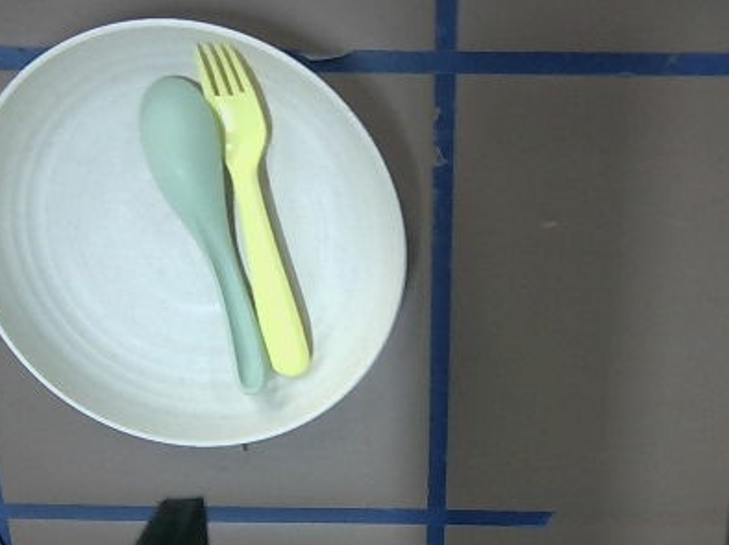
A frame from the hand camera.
**Question:** How far forward until the jaws are level with the plate located at (98, 289)? A rough figure will do.
**Answer:** 26 cm

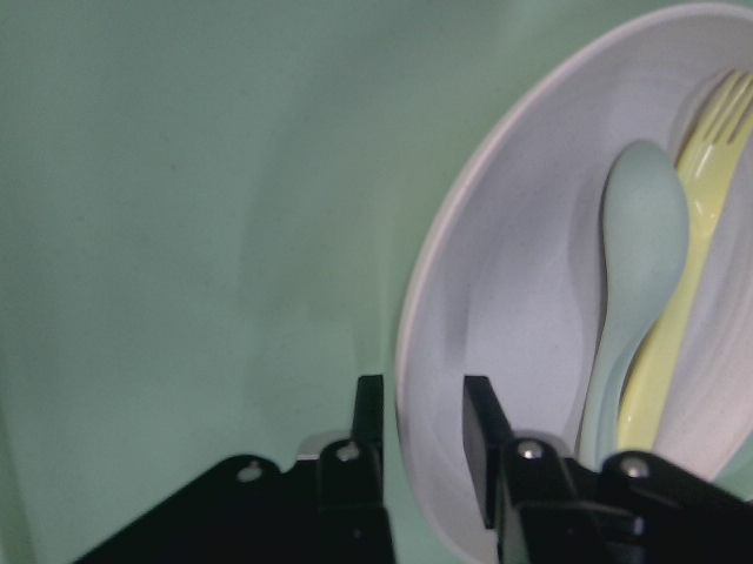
**Question:** How far forward until the jaws are level with the plate located at (502, 306)? A rough figure will do.
**Answer:** 3 cm

